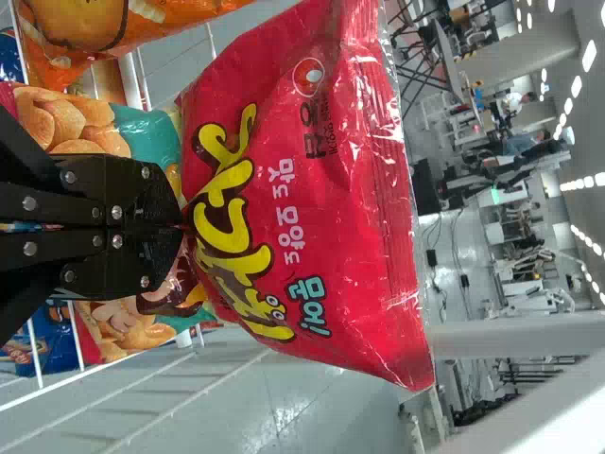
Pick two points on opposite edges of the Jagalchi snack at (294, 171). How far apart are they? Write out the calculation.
True size ≈ 15.8 cm
Endpoints: (273, 18), (320, 360)
Apparent size = √((320 - 273)² + (360 - 18)²) = 345 px
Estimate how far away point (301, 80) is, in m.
0.151
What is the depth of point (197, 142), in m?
0.186
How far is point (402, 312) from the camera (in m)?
0.149
